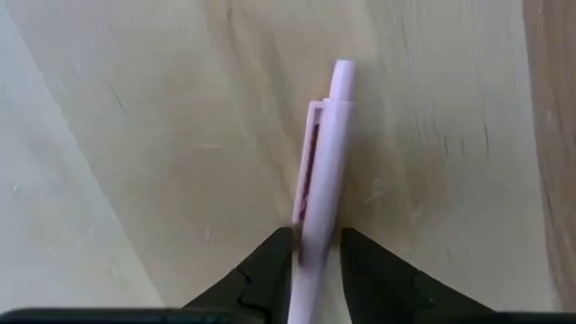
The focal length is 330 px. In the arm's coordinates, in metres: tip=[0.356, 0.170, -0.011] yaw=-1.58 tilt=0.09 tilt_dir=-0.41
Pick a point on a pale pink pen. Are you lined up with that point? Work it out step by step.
Pale pink pen: at (318, 174)
Where the gripper would land: (321, 244)
Offset right in the image ≈ -0.001 m
Offset up in the image ≈ 0.026 m
Image right, in the arm's axes = (cos(yaw), sin(yaw)) = (cos(-1.58), sin(-1.58)) = (-0.009, -1.000)
Image up, in the arm's axes = (-sin(yaw), cos(yaw)) = (1.000, -0.009)
Move = offset right × image right + offset up × image up = -0.001 × (-0.009, -1.000) + 0.026 × (1.000, -0.009) = (0.026, 0.001) m
Target = tip + move = (0.356, 0.170) + (0.026, 0.001) = (0.382, 0.171) m
Length of the move = √(0.026² + 0.001²) = 0.026 m
Lined up (within 0.02 m)? 0.026 ≥ 0.02, so no
